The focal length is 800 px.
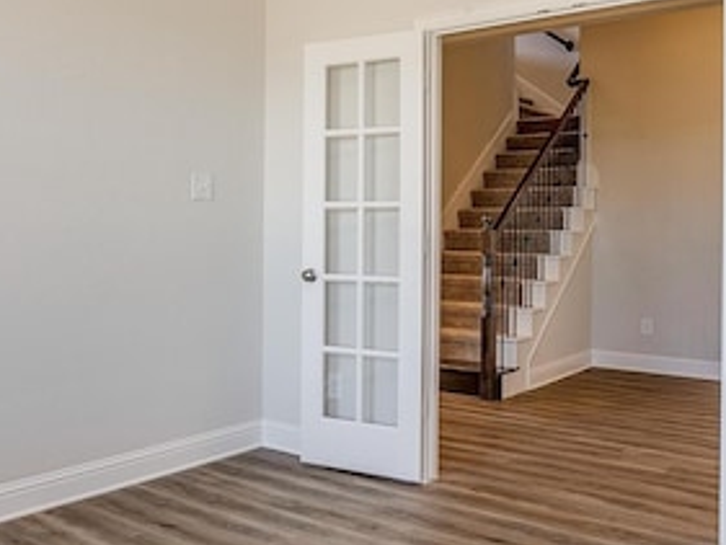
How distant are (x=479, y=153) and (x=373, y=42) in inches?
162

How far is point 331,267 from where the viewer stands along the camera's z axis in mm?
4000

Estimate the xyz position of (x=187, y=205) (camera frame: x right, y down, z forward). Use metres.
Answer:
(-0.87, -0.33, 3.83)

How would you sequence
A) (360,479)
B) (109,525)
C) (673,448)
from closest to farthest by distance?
1. (109,525)
2. (360,479)
3. (673,448)

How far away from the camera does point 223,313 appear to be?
4.08 meters

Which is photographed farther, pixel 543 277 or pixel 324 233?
pixel 543 277

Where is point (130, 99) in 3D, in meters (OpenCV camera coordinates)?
(-1.06, -0.79, 3.51)

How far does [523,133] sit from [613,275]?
2.03m

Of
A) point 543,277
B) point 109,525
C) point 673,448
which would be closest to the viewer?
point 109,525

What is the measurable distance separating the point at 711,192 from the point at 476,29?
3.78 meters

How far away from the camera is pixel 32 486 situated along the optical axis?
126 inches

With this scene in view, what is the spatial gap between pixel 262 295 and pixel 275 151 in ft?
2.56

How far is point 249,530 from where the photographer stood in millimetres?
3102

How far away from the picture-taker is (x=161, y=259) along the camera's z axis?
3.72 m

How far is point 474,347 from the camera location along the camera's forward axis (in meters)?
5.82

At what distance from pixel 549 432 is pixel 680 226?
2854mm

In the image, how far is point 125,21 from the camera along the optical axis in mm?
3477

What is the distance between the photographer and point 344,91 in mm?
3940

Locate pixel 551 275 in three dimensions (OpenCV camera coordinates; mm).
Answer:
(1428, 6, 6461)

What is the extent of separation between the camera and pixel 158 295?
372cm

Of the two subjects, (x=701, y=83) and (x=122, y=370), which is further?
(x=701, y=83)

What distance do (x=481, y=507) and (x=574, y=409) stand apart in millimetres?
2157

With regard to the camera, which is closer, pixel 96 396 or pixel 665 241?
pixel 96 396
